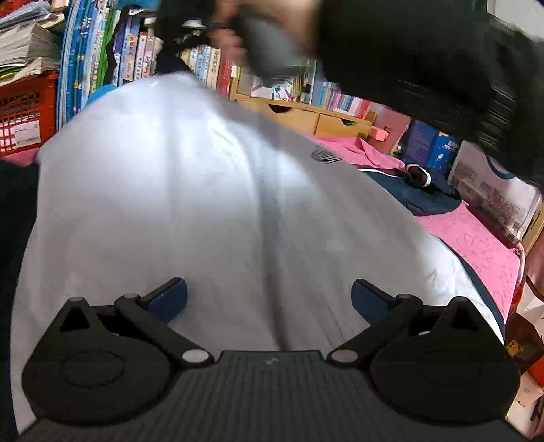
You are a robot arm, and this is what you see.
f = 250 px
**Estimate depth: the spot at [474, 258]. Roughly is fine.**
11 inches

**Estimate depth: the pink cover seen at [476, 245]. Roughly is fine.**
13 inches

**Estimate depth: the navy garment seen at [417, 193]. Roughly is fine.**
17 inches

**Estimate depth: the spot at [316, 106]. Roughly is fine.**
25 inches

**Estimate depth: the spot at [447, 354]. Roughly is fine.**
2 inches

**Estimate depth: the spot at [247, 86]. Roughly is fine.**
20 inches

